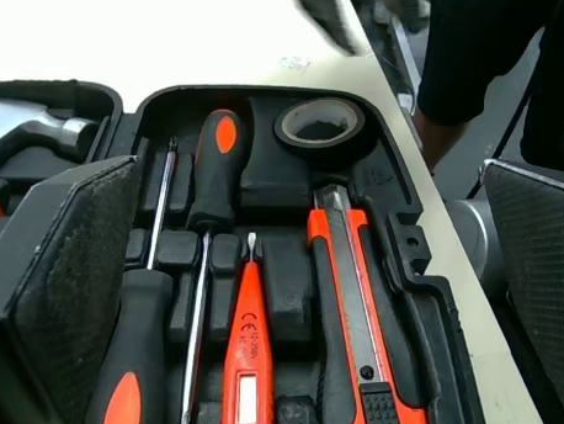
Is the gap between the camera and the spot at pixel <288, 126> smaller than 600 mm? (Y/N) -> Y.
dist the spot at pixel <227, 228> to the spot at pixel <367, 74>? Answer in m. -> About 0.233 m.
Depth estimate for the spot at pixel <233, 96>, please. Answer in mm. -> About 293 mm.
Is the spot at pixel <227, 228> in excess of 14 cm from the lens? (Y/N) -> Y.
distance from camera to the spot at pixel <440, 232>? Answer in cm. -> About 26.2 cm.
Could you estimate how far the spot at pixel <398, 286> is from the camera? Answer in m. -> About 0.205 m.
